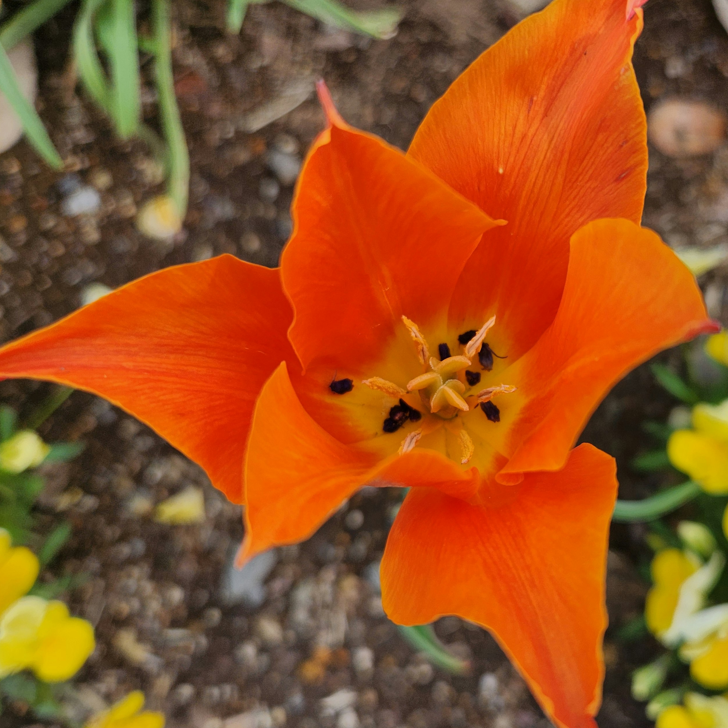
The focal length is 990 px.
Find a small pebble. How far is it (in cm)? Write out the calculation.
Pixel: (685, 127)
Edges: (649, 126), (725, 130)
Span in pixels = sqrt((725 - 649)^2 + (130 - 126)^2) = 76 px
Physical span ≈ 2.6 cm
Depth = focal length * physical span / span in pixels = 990 * 2.6 / 76 = 33.9 cm
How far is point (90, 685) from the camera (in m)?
0.304
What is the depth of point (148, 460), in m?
0.309
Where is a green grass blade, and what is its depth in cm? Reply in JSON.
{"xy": [169, 104], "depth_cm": 29.2}
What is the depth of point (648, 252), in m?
0.160
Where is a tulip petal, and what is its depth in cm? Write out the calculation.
Pixel: (371, 246)
Edges: (342, 368), (393, 148)
Span in pixels = sqrt((393 - 342)^2 + (368 - 148)^2) = 226 px
Physical span ≈ 4.1 cm
Depth = focal length * physical span / span in pixels = 990 * 4.1 / 226 = 18.0 cm
